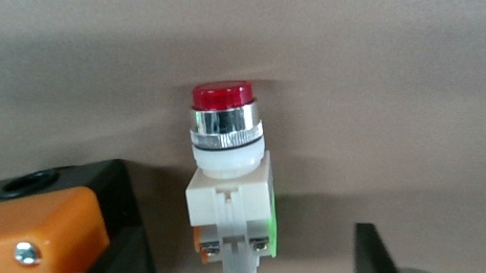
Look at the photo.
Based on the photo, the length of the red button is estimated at 0.02 m.
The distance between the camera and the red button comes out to 0.15 m.
